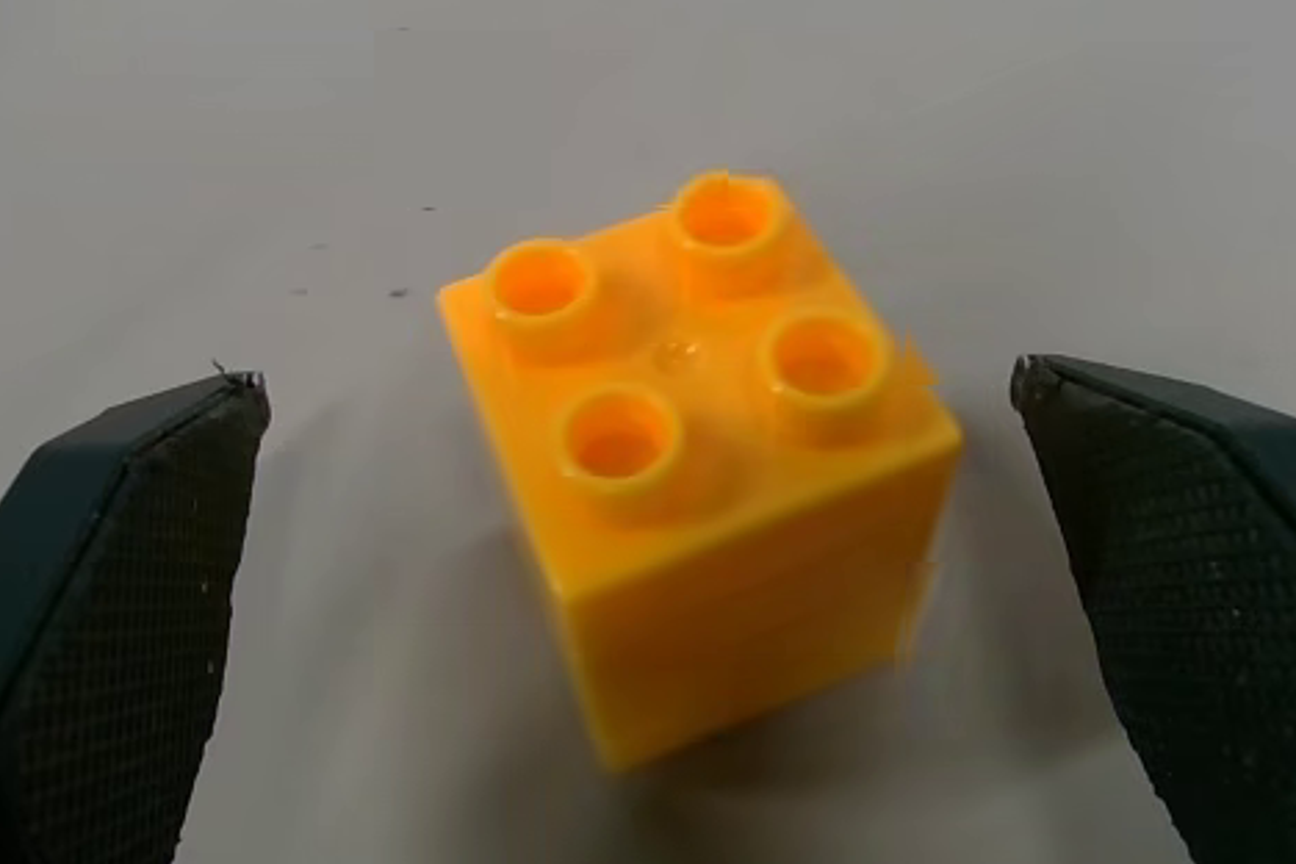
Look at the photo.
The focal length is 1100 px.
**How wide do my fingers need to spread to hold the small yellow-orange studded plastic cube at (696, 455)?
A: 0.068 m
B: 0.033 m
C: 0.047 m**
B

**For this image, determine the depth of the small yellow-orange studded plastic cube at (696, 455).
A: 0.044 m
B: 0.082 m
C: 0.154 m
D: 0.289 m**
B

